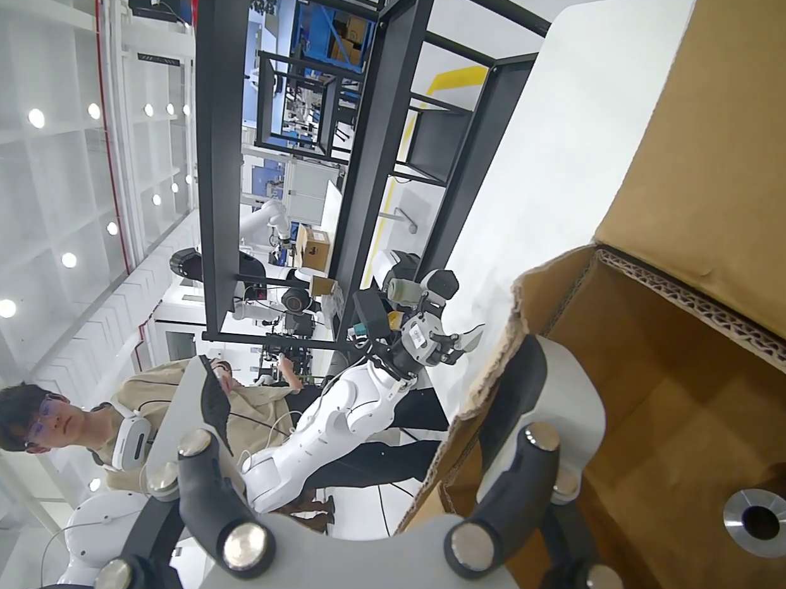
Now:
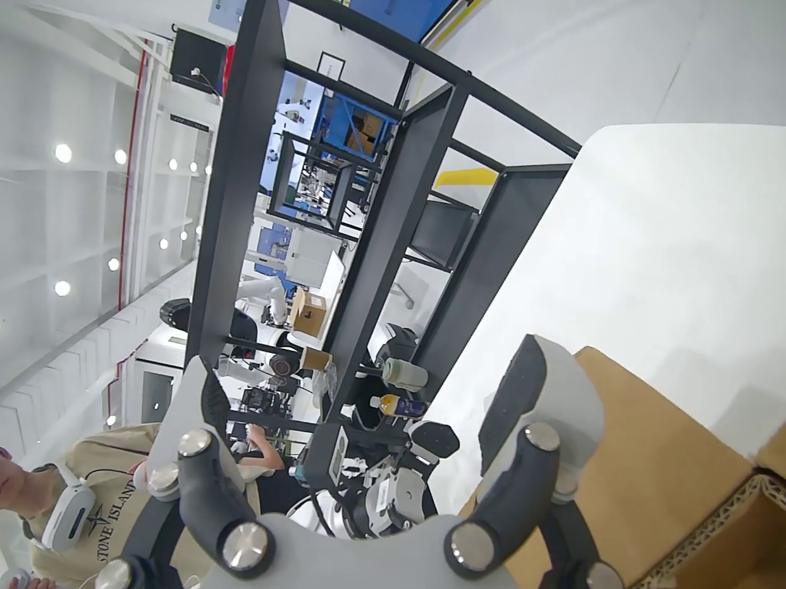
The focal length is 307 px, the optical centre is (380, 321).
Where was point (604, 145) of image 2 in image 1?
[570, 27]
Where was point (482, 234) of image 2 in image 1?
[475, 139]
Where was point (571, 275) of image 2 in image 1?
[542, 163]
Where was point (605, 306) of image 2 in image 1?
[568, 186]
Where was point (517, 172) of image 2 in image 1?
[506, 65]
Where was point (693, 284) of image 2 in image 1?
[638, 152]
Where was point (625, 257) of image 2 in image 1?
[586, 137]
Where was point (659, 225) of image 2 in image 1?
[614, 101]
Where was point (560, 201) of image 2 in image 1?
[534, 91]
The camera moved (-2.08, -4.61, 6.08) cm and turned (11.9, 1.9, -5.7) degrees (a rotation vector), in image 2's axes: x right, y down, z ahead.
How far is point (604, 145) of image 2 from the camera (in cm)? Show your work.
In image 1: (570, 27)
Lens distortion: too large to triangulate
Depth ≈ 36.7 cm
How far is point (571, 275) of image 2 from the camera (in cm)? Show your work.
In image 1: (542, 163)
Lens distortion: too large to triangulate
Depth ≈ 37.8 cm
